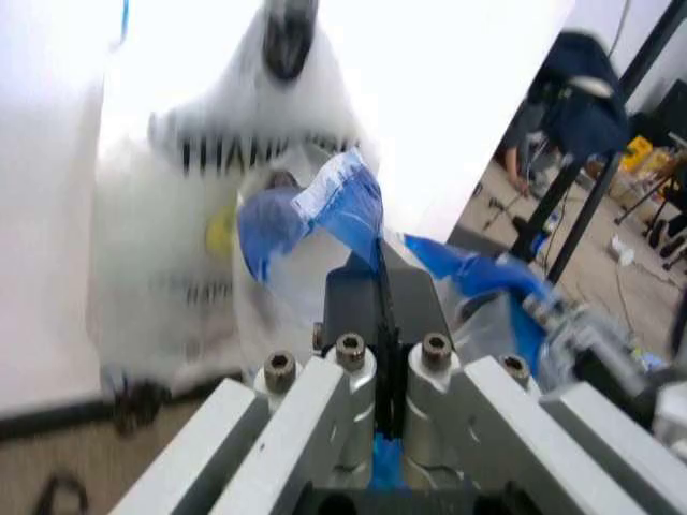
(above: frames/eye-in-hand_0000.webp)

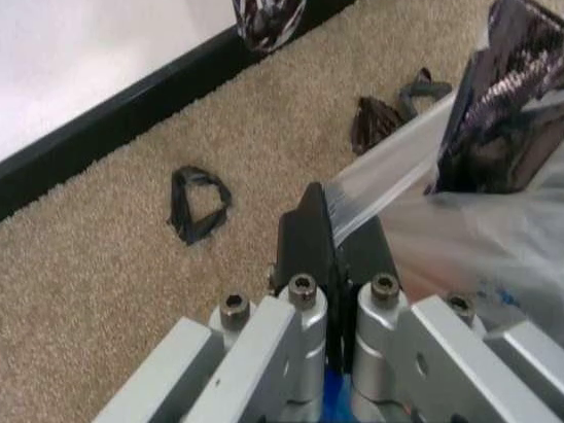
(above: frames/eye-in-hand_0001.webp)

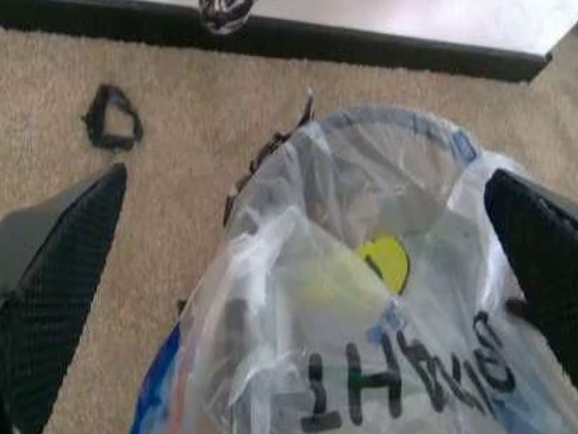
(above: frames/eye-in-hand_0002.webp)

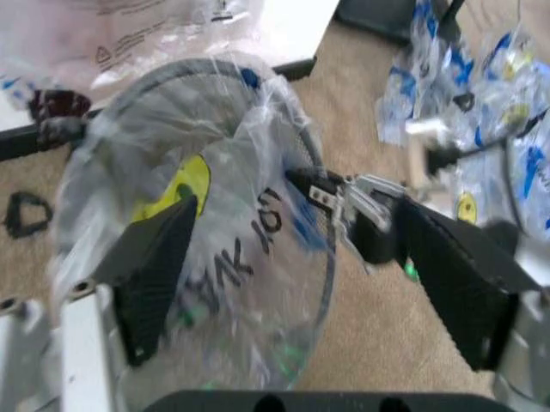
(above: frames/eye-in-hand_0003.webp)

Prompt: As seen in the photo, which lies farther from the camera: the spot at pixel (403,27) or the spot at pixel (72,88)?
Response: The spot at pixel (403,27).

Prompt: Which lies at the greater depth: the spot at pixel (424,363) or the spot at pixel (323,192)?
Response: The spot at pixel (424,363).

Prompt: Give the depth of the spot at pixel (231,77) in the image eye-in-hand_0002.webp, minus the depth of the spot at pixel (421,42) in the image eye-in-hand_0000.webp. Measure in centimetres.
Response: 9.3 cm.

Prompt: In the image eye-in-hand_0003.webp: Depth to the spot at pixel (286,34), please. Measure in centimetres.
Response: 67.5 cm.

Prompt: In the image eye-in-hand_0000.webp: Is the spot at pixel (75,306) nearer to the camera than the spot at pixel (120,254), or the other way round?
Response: The spot at pixel (120,254).

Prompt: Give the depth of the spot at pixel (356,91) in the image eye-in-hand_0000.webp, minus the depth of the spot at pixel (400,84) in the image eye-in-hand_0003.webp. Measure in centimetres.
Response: -38.5 cm.

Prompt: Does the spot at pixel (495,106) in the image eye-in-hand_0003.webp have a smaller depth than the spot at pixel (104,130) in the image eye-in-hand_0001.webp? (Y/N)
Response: N.

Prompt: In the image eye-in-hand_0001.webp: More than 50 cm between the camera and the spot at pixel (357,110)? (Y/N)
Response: N.

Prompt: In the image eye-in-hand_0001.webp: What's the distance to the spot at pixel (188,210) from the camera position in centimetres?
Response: 34.7 cm.

